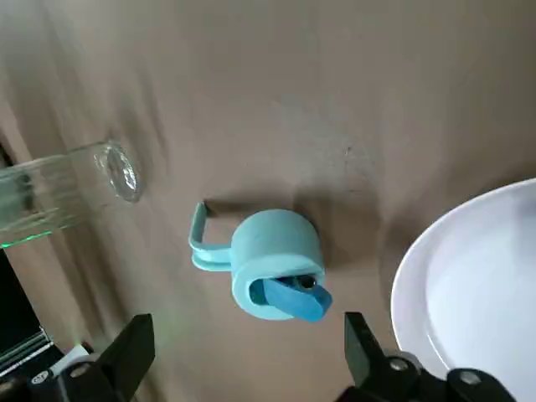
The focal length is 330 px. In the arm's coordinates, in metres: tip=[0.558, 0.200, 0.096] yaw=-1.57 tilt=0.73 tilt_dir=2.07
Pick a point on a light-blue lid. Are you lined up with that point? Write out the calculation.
Light-blue lid: pixel (273, 265)
Where the gripper would land if lowered straight down: (310, 263)
Gap right in the picture: about -0.017 m
Gap up in the picture: about 0.000 m
Picture right, in the arm's axes = (cos(yaw), sin(yaw)) = (cos(-1.57), sin(-1.57)) = (0.001, -1.000)
Picture up, in the arm's axes = (-sin(yaw), cos(yaw)) = (1.000, 0.001)
Move = gap right * picture right + gap up * picture up = -0.017 * (0.001, -1.000) + 0.000 * (1.000, 0.001) = (0.000, 0.017) m
Target = tip + move = (0.558, 0.200) + (0.000, 0.017) = (0.558, 0.217) m
Length of the move = sqrt(0.000^2 + 0.017^2) = 0.017 m
Lined up (within 0.02 m)? 0.017 < 0.02, so yes
